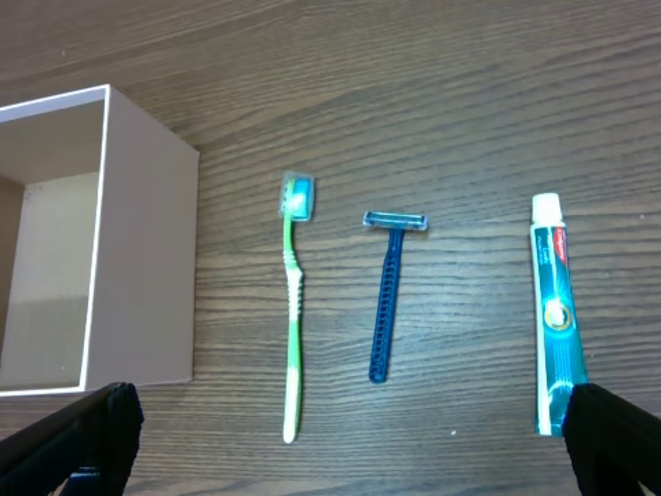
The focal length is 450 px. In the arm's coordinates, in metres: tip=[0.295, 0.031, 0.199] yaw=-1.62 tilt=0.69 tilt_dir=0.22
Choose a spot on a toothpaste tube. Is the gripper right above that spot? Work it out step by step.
Toothpaste tube: pixel (559, 343)
Where the gripper would land: (416, 372)
Gap right in the image: about 0.085 m
Gap up in the image: about 0.017 m
Image right, in the arm's axes = (cos(yaw), sin(yaw)) = (cos(-1.62), sin(-1.62)) = (-0.049, -0.999)
Image up, in the arm's axes = (-sin(yaw), cos(yaw)) = (0.999, -0.049)
Move = gap right * image right + gap up * image up = 0.085 * (-0.049, -0.999) + 0.017 * (0.999, -0.049) = (0.013, -0.086) m
Goal = tip + move = (0.295, 0.031) + (0.013, -0.086) = (0.308, -0.055) m
Distance to move = sqrt(0.013^2 + (-0.086)^2) = 0.087 m
Lined up (within 0.02 m)? 0.087 >= 0.02, so no
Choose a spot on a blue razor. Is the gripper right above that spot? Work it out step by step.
Blue razor: pixel (400, 222)
Where the gripper would land: (416, 372)
Gap right in the image: about -0.008 m
Gap up in the image: about 0.099 m
Image right, in the arm's axes = (cos(yaw), sin(yaw)) = (cos(-1.62), sin(-1.62)) = (-0.049, -0.999)
Image up, in the arm's axes = (-sin(yaw), cos(yaw)) = (0.999, -0.049)
Move = gap right * image right + gap up * image up = -0.008 * (-0.049, -0.999) + 0.099 * (0.999, -0.049) = (0.099, 0.003) m
Goal = tip + move = (0.295, 0.031) + (0.099, 0.003) = (0.394, 0.034) m
Distance to move = sqrt(0.099^2 + 0.003^2) = 0.099 m
Lined up (within 0.02 m)? 0.099 >= 0.02, so no
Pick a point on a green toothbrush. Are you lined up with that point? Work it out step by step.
Green toothbrush: pixel (296, 205)
Where the gripper would land: (416, 372)
Gap right in the image: about -0.083 m
Gap up in the image: about 0.118 m
Image right, in the arm's axes = (cos(yaw), sin(yaw)) = (cos(-1.62), sin(-1.62)) = (-0.049, -0.999)
Image up, in the arm's axes = (-sin(yaw), cos(yaw)) = (0.999, -0.049)
Move = gap right * image right + gap up * image up = -0.083 * (-0.049, -0.999) + 0.118 * (0.999, -0.049) = (0.122, 0.077) m
Goal = tip + move = (0.295, 0.031) + (0.122, 0.077) = (0.417, 0.108) m
Distance to move = sqrt(0.122^2 + 0.077^2) = 0.144 m
Lined up (within 0.02 m)? 0.144 >= 0.02, so no
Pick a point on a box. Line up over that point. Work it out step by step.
Box: pixel (54, 178)
Where the gripper would land: (416, 372)
Gap right in the image: about -0.324 m
Gap up in the image: about 0.166 m
Image right, in the arm's axes = (cos(yaw), sin(yaw)) = (cos(-1.62), sin(-1.62)) = (-0.049, -0.999)
Image up, in the arm's axes = (-sin(yaw), cos(yaw)) = (0.999, -0.049)
Move = gap right * image right + gap up * image up = -0.324 * (-0.049, -0.999) + 0.166 * (0.999, -0.049) = (0.182, 0.316) m
Goal = tip + move = (0.295, 0.031) + (0.182, 0.316) = (0.477, 0.347) m
Distance to move = sqrt(0.182^2 + 0.316^2) = 0.365 m
Lined up to begin with (within 0.02 m)? 0.365 >= 0.02, so no
